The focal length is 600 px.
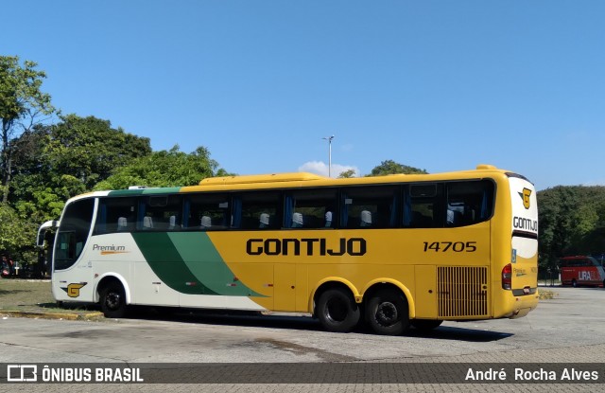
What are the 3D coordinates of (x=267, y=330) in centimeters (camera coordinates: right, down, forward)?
(-83, 322, 1447)

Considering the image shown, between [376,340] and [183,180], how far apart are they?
88.6 feet

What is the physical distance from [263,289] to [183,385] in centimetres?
720

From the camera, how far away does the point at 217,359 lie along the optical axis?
9898mm

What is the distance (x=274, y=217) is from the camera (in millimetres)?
14984

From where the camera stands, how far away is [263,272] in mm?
15023

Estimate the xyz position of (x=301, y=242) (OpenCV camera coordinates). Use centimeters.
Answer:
(-3, 113, 1459)

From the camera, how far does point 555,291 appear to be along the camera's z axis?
1597 inches

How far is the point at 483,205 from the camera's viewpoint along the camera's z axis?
41.5 ft

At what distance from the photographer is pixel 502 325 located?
53.1 feet

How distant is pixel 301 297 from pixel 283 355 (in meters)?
4.22

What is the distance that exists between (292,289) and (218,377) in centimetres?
636

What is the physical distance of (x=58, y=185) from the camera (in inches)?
1797

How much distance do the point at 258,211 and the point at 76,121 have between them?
128ft

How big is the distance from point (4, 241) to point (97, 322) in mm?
9684

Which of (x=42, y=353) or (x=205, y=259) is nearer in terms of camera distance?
(x=42, y=353)

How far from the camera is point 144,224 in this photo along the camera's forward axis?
16.7 metres

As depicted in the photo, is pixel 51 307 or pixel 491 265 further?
pixel 51 307

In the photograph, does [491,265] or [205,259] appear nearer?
[491,265]

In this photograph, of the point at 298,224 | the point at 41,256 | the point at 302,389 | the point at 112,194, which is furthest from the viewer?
the point at 41,256

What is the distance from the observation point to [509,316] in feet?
41.4

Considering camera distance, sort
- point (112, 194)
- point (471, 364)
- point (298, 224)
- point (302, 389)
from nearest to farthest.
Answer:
point (302, 389)
point (471, 364)
point (298, 224)
point (112, 194)

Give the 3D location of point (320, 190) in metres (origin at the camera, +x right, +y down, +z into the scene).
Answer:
(0.45, -0.14, 14.52)
